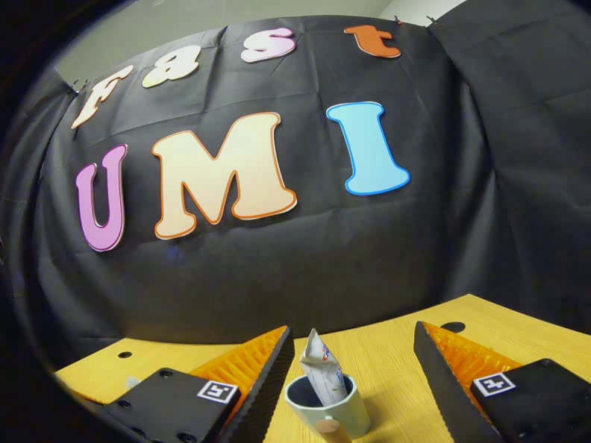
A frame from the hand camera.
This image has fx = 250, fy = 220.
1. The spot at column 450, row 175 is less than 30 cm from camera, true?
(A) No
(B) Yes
A
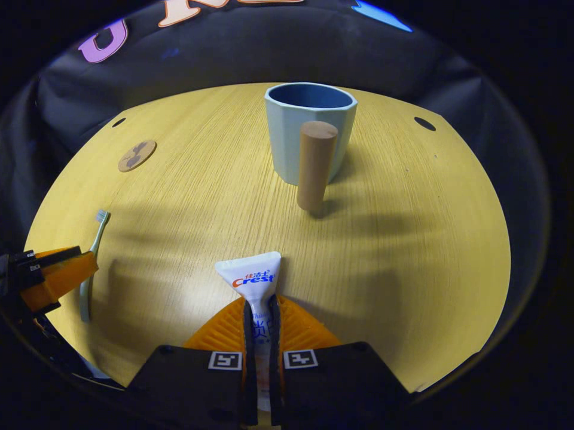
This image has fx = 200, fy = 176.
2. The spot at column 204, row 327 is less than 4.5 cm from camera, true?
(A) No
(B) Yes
A
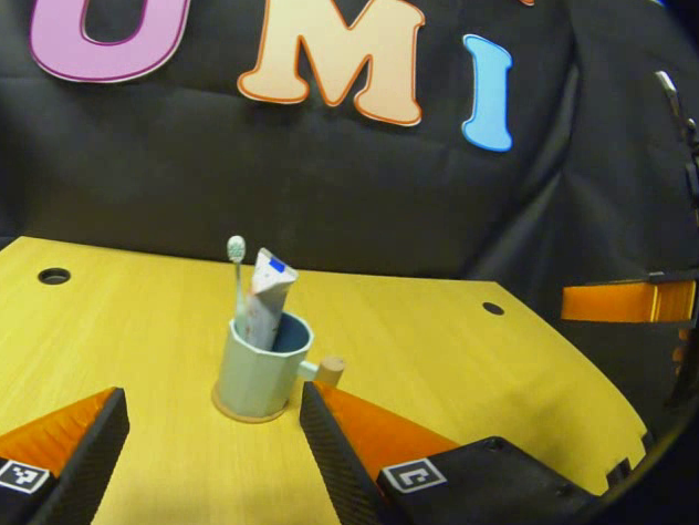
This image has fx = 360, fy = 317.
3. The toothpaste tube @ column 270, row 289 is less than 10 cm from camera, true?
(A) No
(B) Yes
A
